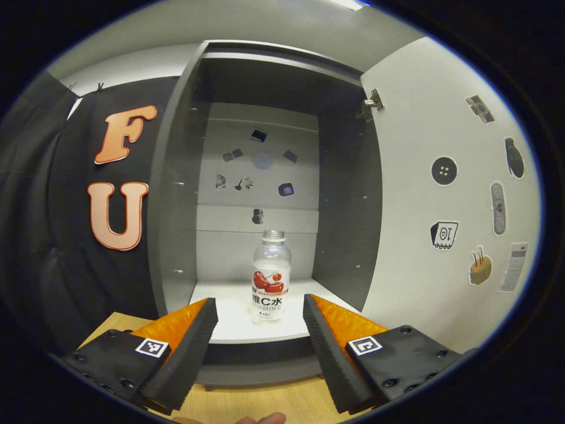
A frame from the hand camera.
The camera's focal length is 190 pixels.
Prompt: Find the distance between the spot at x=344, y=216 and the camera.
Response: Close to 42.7 centimeters.

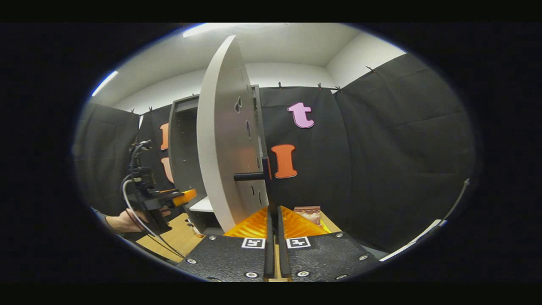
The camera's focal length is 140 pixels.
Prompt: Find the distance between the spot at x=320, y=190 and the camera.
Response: Close to 110.3 centimeters.

